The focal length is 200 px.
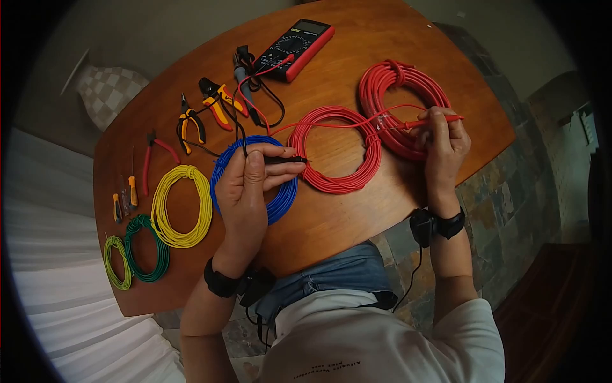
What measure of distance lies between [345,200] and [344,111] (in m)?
0.133

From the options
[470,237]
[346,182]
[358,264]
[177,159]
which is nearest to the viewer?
[346,182]

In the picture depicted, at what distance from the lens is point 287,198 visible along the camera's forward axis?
0.277 metres

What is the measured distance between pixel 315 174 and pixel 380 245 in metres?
0.852

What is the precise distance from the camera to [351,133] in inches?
11.48

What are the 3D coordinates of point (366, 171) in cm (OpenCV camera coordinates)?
(8.7, -3.7, 26.8)

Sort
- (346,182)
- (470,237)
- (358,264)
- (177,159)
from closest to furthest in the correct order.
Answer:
(346,182) → (177,159) → (358,264) → (470,237)

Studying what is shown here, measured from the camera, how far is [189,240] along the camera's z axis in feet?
0.892

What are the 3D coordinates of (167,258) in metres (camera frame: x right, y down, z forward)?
(-0.258, 0.112, 0.287)

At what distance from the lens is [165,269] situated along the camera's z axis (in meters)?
0.285

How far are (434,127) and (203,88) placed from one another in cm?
41.4

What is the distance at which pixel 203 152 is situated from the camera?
311 mm

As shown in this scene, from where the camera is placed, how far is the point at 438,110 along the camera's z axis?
0.592ft

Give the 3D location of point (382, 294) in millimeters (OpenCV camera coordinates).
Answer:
(175, 218, 382)

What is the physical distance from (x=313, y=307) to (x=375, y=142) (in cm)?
31.8

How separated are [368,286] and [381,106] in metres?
0.353

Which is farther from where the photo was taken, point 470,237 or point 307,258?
point 470,237

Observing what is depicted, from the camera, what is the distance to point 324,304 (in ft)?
1.125

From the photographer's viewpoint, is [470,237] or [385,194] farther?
[470,237]

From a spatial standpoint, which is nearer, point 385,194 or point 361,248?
point 385,194

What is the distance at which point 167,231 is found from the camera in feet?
0.927

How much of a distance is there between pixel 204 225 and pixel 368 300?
0.350 m

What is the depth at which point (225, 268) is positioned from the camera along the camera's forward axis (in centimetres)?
20.9
